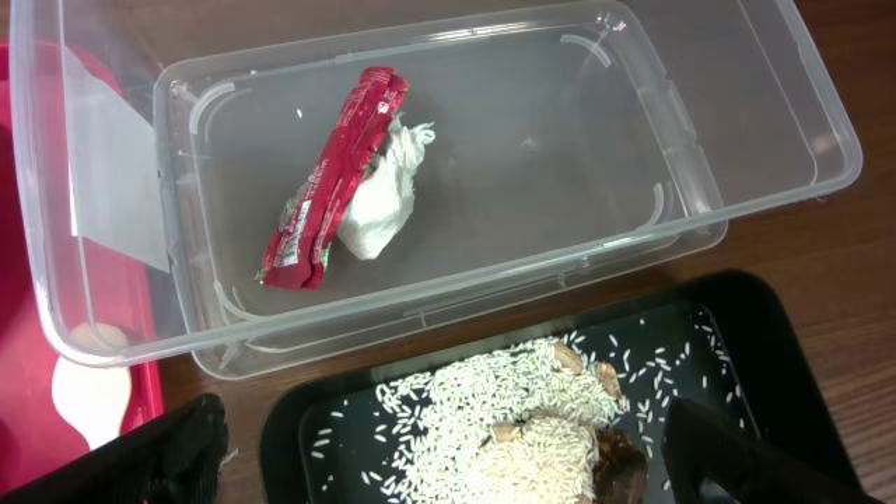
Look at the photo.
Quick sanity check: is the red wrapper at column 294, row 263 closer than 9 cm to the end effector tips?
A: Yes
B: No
B
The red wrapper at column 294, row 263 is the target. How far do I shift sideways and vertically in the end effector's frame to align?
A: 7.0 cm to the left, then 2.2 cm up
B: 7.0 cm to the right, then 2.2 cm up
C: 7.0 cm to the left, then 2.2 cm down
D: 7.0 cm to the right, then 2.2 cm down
C
